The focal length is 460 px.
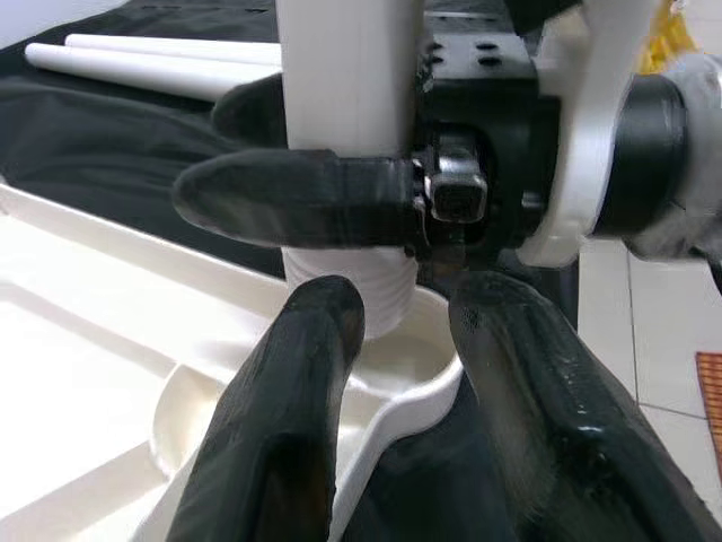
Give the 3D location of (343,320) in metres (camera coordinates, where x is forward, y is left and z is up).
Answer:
(0.083, 0.004, -0.009)

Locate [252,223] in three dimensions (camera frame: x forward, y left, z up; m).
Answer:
(0.112, 0.028, 0.012)

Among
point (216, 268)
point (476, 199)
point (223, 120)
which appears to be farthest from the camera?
point (216, 268)

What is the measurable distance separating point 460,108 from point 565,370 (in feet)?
0.205

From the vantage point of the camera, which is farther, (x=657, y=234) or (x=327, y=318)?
(x=657, y=234)

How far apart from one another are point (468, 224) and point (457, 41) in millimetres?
44

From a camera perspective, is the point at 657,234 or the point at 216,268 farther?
the point at 216,268

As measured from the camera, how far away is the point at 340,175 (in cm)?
10.5

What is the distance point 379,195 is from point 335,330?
0.039 meters

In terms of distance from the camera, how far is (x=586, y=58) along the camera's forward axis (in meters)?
0.092

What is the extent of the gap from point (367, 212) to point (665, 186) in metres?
0.073

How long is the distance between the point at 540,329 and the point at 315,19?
81 millimetres

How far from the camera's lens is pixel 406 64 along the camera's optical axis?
10.7cm

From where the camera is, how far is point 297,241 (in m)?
0.113

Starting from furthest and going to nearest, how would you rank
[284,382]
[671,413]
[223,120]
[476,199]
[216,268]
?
[671,413] > [216,268] > [223,120] > [476,199] > [284,382]

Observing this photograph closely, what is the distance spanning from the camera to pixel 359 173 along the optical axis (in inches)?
4.12

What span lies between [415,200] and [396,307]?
0.184 ft

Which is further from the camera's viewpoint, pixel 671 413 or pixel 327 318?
pixel 671 413

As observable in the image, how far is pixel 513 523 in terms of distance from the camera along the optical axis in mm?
68

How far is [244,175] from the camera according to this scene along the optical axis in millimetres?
108

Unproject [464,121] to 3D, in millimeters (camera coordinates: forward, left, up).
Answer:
(101, -21, 33)

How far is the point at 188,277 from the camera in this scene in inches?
9.20

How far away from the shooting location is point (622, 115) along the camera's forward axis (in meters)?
0.108
